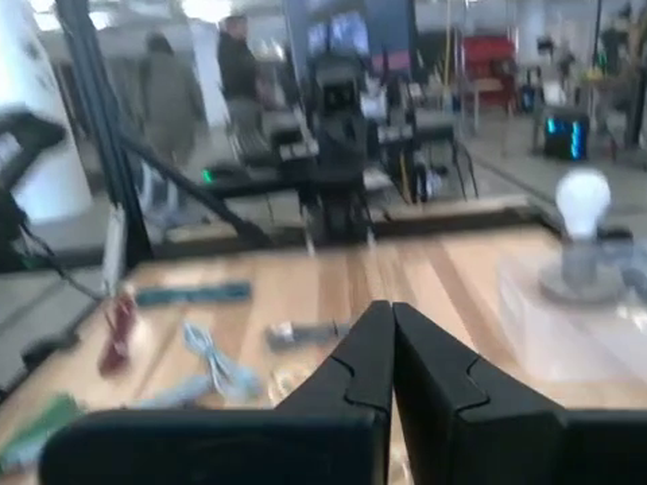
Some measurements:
The range from the camera to point (402, 41) is 0.980 m.
The range from the camera to point (368, 228) is 0.757 m.
The range from the camera to point (127, 191) is 0.729 m.
The range from the camera to point (499, 213) is 0.782 m.
The range from the camera to point (305, 302) is 0.589 m.
The range from the camera to point (135, 453) is 0.037 m.
By my estimate, point (336, 185) is 0.761 m from the camera.
Between point (336, 185) and point (135, 453), the distance is 0.734 m.
